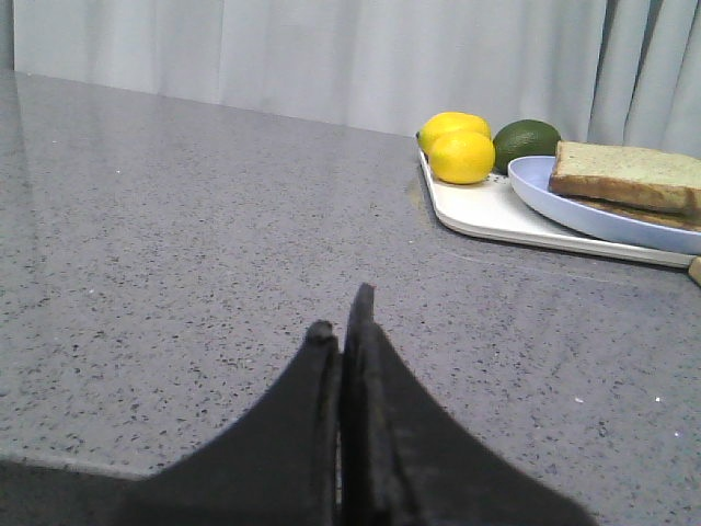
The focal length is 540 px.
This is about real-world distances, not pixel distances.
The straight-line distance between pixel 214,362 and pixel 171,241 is 0.13 metres.
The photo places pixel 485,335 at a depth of 0.30 metres.
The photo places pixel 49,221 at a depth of 0.35 metres.
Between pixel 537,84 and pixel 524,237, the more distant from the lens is pixel 537,84.
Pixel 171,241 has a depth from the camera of 0.35 metres.
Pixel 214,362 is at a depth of 0.25 metres.
